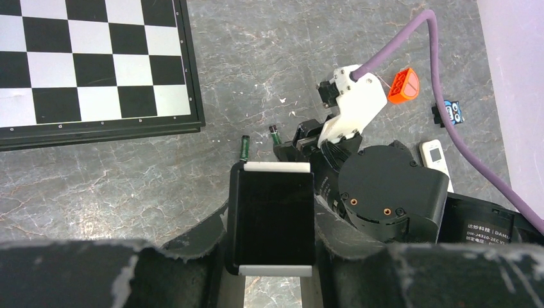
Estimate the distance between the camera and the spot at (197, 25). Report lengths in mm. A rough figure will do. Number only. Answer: 377
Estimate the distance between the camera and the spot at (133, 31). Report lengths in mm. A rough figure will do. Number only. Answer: 305
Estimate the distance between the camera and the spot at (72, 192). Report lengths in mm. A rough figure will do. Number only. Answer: 293
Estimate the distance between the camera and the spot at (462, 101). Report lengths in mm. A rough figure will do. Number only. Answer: 620
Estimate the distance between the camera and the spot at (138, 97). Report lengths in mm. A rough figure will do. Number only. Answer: 299
